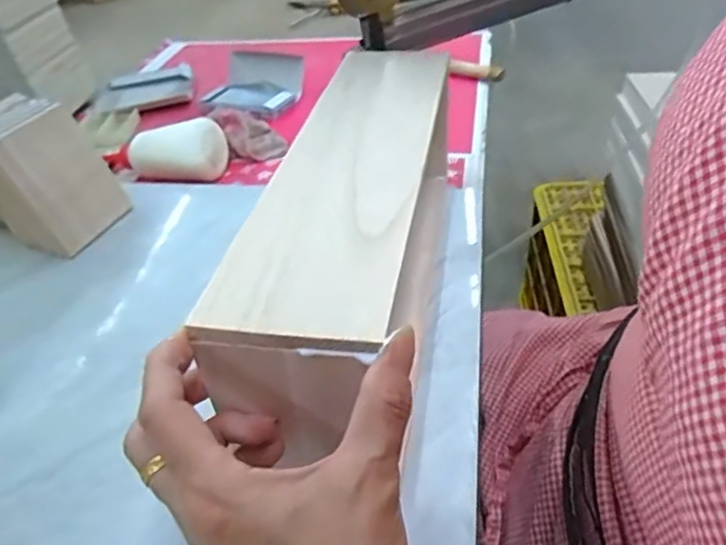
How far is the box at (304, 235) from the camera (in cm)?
37.5
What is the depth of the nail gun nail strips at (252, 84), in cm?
78.8
